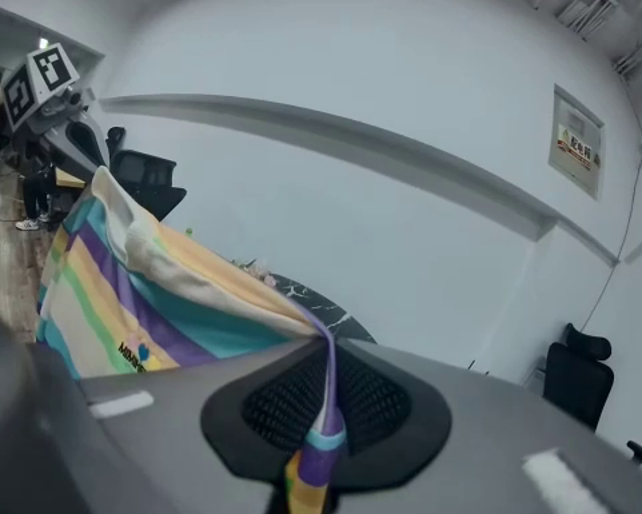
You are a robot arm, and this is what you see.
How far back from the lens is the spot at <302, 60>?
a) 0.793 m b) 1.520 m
a

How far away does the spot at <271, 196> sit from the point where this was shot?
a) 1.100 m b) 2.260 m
a

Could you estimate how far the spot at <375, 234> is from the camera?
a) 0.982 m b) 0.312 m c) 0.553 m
a

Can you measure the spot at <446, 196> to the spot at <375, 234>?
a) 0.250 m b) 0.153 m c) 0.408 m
c

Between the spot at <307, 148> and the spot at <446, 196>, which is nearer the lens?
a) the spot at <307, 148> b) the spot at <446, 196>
b

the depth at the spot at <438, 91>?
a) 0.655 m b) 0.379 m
a

